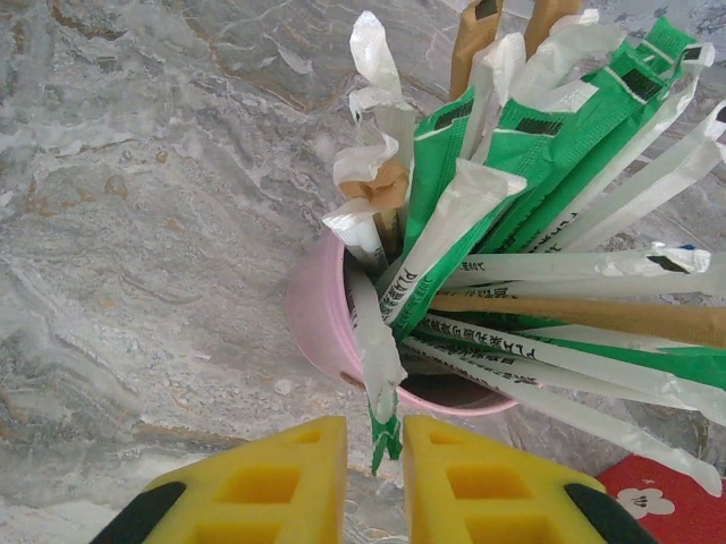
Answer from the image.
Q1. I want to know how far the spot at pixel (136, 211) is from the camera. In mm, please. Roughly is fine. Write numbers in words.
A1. Two hundred eighty-five millimetres

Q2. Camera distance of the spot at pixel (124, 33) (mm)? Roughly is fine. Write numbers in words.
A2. Three hundred one millimetres

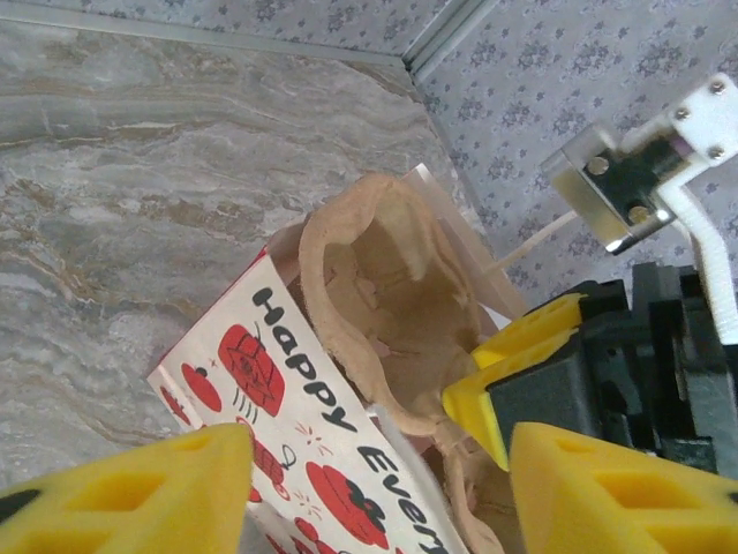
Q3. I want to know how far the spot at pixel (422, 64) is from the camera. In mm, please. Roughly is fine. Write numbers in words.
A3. Eight hundred millimetres

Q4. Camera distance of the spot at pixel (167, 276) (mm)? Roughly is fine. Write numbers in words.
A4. Four hundred three millimetres

